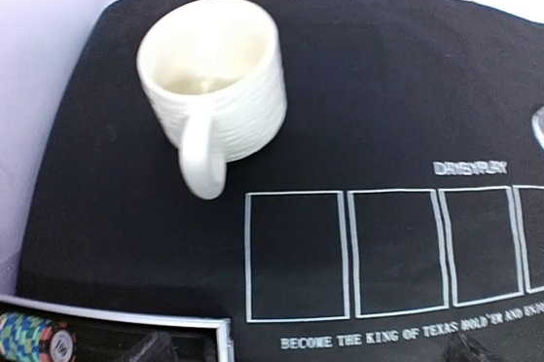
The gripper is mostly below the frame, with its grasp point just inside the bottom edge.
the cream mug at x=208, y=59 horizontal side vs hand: Left.
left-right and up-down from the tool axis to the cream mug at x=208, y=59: Left by 8.0 centimetres, then up by 7.4 centimetres.
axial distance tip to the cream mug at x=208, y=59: 19.7 centimetres.
